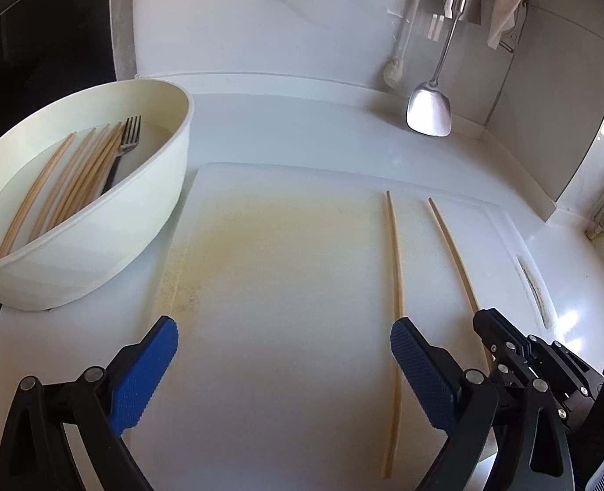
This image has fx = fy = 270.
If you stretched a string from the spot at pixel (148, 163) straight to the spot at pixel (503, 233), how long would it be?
My estimate is 36.8 centimetres.
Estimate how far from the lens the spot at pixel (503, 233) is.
26.7 centimetres or so.
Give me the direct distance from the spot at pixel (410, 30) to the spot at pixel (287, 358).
My estimate is 52.2 centimetres.
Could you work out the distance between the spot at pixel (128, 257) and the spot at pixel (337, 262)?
~15.0 centimetres
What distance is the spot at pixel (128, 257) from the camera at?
About 15.9 centimetres.
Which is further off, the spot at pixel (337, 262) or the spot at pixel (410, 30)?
the spot at pixel (410, 30)
